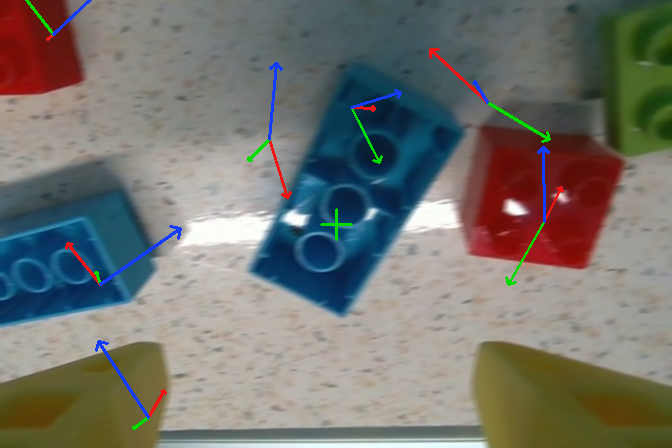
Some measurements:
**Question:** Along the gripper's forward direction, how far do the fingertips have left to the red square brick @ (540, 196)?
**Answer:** 3.5 cm.

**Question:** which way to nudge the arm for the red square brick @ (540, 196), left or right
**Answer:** Right.

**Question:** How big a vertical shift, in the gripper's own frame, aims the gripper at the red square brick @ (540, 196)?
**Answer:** 2.1 cm up.

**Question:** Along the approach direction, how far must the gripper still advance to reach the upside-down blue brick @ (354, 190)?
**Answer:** 4.5 cm.

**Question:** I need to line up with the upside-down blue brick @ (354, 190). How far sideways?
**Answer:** 1.0 cm right.

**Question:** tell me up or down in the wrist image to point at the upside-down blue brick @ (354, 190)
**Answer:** Up.

